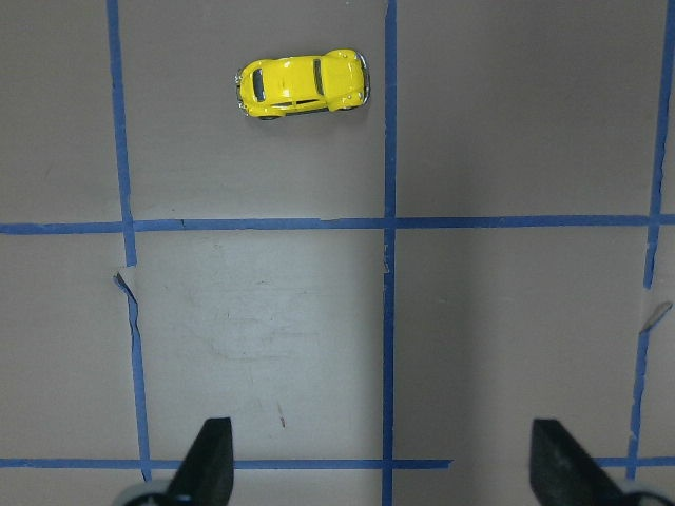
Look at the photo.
Question: Point (211, 30): less than 29 cm from camera?
Answer: Nope

Question: I'd like to know the distance between point (541, 284) and point (301, 485). (in cm) No need to be exact. Just the number.
Answer: 31

Question: Give me the range from the camera to point (301, 485). (in cm) No need to be exact. Just the number.
Answer: 49

Question: Point (19, 432) — depth in cm? No need to be exact. Just the number.
Answer: 48

Question: In three-dimensional space, how far apart are point (132, 485) and point (564, 137) in cm? No need to be exact. Just the number.
Answer: 53

Question: Judging from the image, how far is point (211, 30) from point (553, 399) in cm? No need to be exact. Just the number.
Answer: 47

Question: Depth of point (553, 399) from the viewer in cm? No need to be exact. Just the number.
Answer: 47

Question: Tell me the distance from the viewpoint to point (564, 137). (in cm) No need to be exact. Just the number.
Answer: 43

